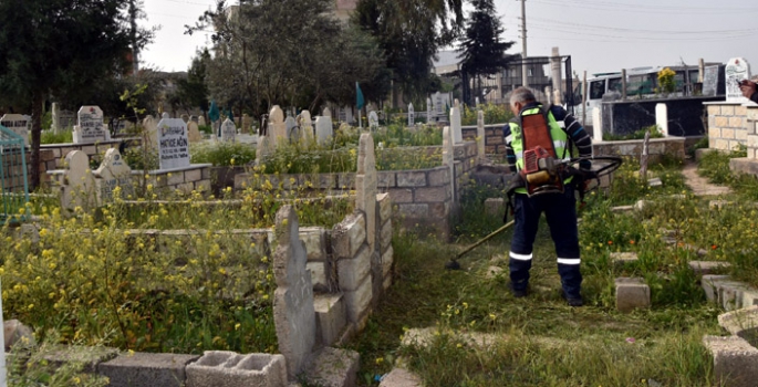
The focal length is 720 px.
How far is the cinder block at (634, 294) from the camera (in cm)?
550.0
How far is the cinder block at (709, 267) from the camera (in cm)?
583.6
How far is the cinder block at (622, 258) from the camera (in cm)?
633.6
